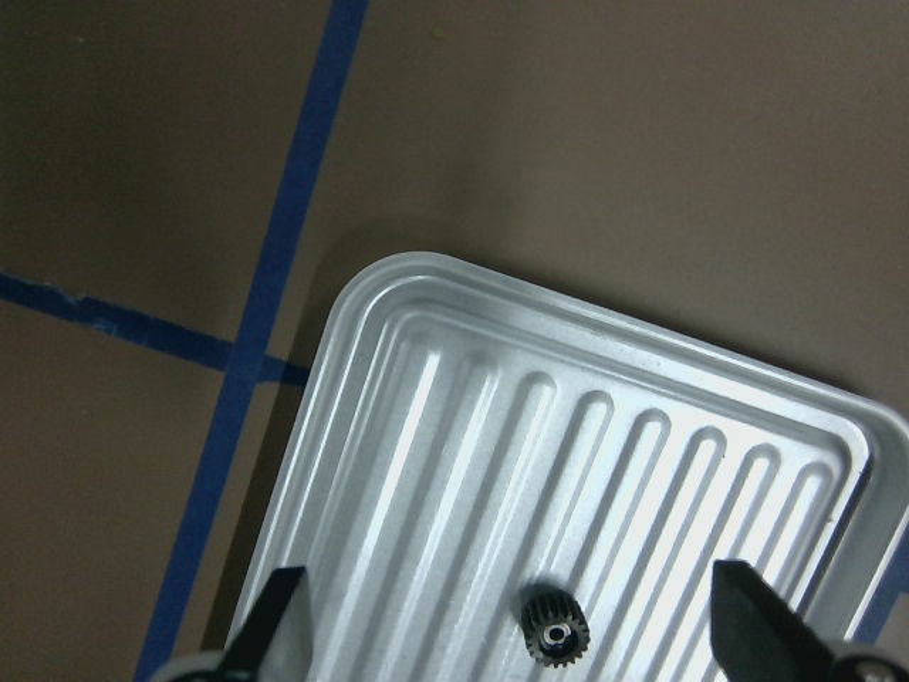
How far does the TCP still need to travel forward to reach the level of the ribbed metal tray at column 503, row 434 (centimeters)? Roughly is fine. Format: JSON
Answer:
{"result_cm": 6}
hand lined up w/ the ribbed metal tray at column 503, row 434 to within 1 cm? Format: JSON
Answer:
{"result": false}
